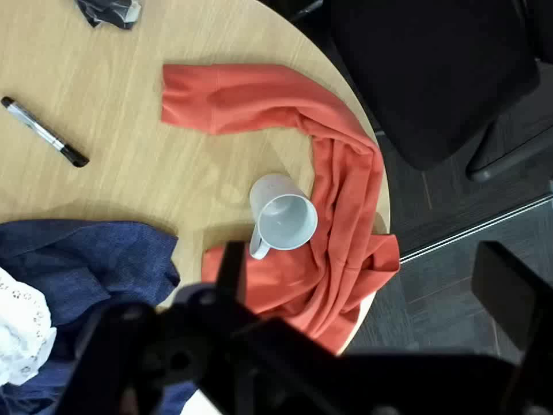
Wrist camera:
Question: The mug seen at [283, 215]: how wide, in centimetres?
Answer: 10.2 centimetres

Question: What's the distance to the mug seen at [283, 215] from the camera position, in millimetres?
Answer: 696 millimetres

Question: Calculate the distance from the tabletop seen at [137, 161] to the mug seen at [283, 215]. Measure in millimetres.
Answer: 251 millimetres

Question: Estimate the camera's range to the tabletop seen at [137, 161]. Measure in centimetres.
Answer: 68.1 centimetres

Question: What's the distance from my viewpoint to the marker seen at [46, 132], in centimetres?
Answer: 61.6 centimetres

